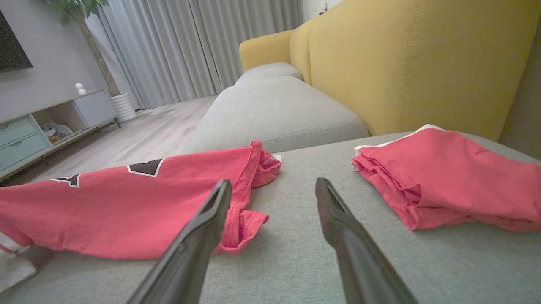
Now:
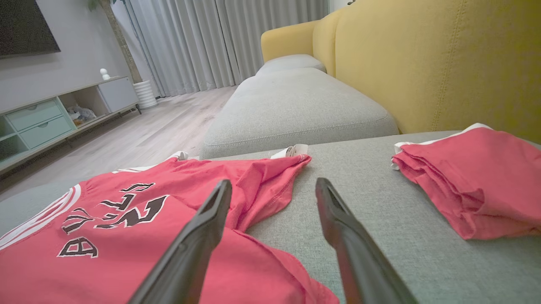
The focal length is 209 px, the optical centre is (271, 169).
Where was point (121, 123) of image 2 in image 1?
[99, 137]
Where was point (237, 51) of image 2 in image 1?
[216, 61]
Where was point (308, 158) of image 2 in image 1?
[280, 164]
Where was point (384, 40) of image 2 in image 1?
[350, 49]
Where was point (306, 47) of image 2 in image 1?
[284, 56]
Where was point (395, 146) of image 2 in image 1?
[355, 149]
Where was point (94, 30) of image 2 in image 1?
[68, 44]
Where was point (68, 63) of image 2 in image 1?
[41, 78]
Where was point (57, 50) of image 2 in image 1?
[29, 65]
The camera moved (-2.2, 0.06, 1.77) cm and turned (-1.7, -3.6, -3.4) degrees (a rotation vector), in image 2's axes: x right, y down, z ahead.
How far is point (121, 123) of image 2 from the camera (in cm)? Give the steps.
Match in image 1: (99, 137)
Lens distortion: small
Without the rotation = (99, 137) rotated by (1.7, 3.6, 3.4) degrees = (121, 123)
Disparity in x = 121 − 121 = 0 px, too small to triangulate
Estimated depth ≈ 245.2 cm
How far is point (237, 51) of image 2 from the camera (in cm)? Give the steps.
Match in image 1: (216, 61)
Lens distortion: small
Without the rotation = (216, 61) rotated by (1.7, 3.6, 3.4) degrees = (236, 52)
Disparity in x = 236 − 237 = -1 px, too small to triangulate
Estimated depth ≈ 317.4 cm
